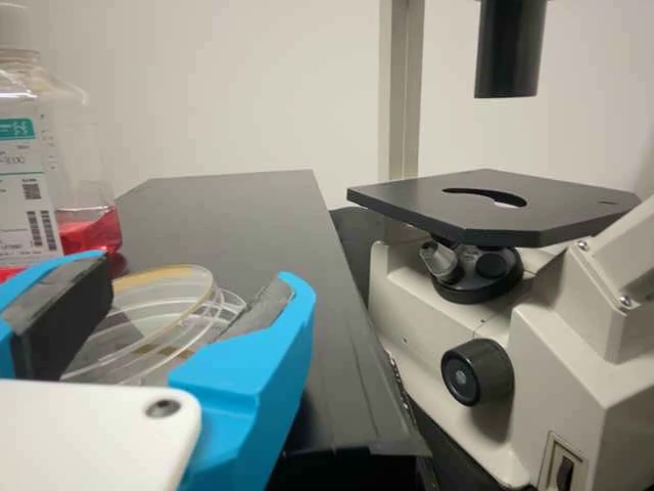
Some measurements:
Do you think pixel (331, 166) or pixel (255, 225) is closer to the camera?
Answer: pixel (255, 225)
Straight-line distance, pixel (324, 135) to pixel (51, 33)? Report lengths in cm. Round it. Write numbers in words.
Answer: fifty-eight centimetres
Let me know the depth of pixel (359, 167). Report lengths in cm. Round it. Write numbers in words.
Answer: one hundred five centimetres
Pixel (99, 224) is how far from the camera? Report lengths in cm. Round it. Write numbers in words.
Answer: thirty centimetres
Estimate how far from the lens pixel (166, 244) is. Report lengths in cm. Round it. Write numbers in words.
Answer: thirty centimetres
